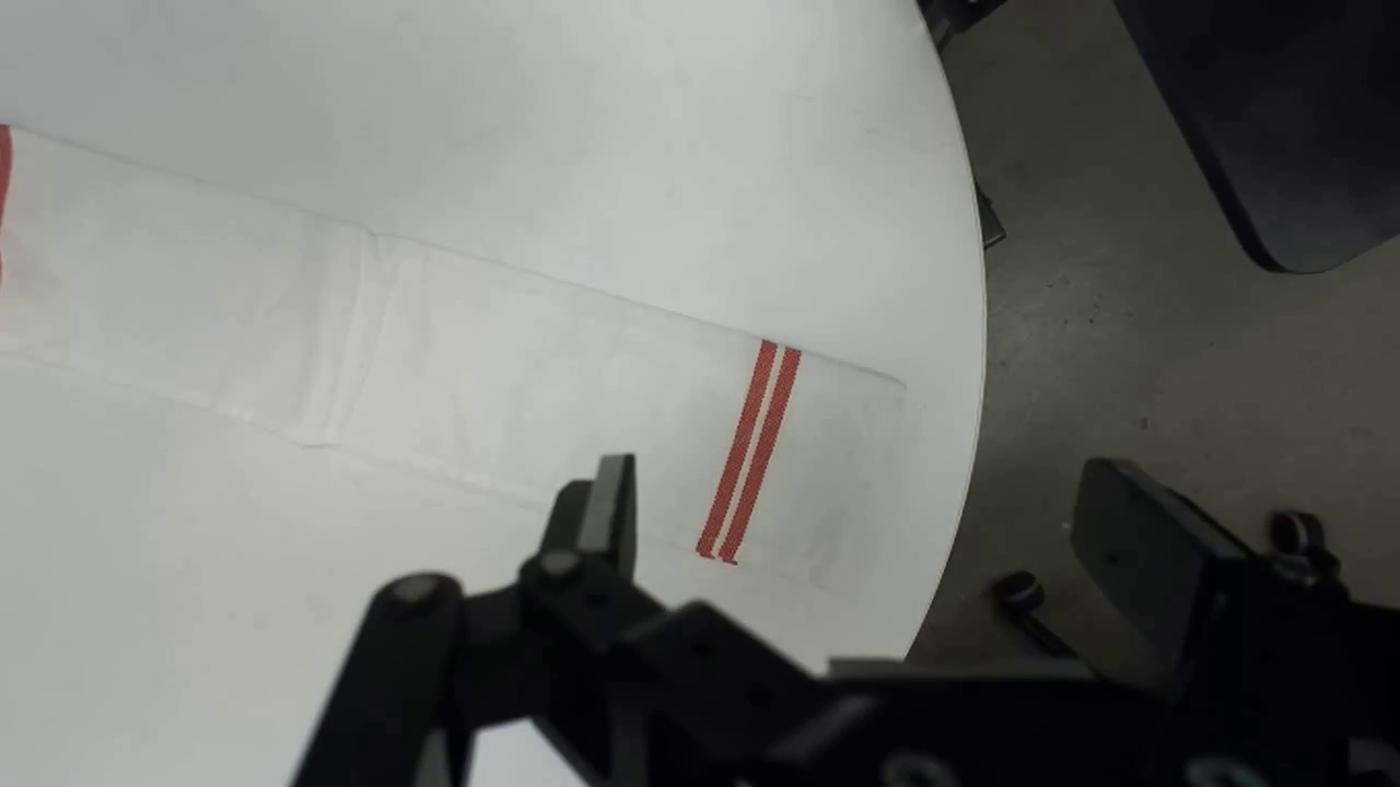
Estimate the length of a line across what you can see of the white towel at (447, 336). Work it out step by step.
Real size ≈ 13.9 cm
Edges: (411, 466), (470, 258)
Size in pixels = √((470 - 411)² + (466 - 258)²) = 216 px
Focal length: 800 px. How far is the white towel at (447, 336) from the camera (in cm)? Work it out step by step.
Depth = focal length × real size / size in pixels = 800 × 13.9 / 216 = 51.5 cm
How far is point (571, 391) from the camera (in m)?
0.497
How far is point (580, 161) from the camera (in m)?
0.476
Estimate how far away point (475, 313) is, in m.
0.495
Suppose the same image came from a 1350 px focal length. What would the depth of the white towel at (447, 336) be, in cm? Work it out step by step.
Depth = focal length × real size / size in pixels = 1350 × 13.9 / 216 = 86.9 cm
